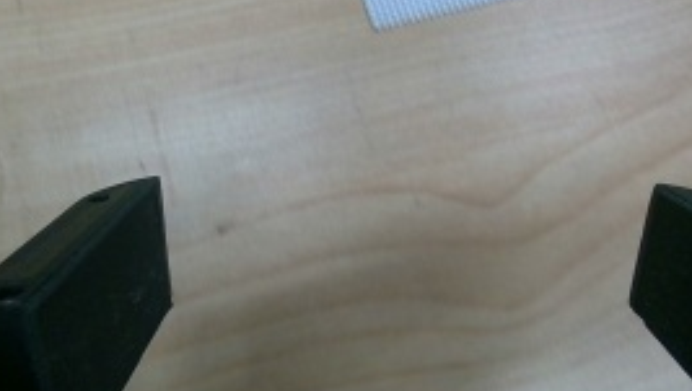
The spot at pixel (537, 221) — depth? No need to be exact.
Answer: about 14cm
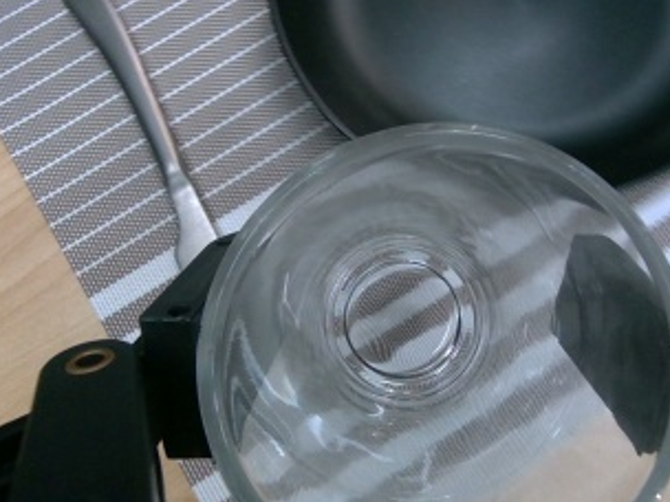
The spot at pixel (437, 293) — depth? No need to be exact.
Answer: about 17cm
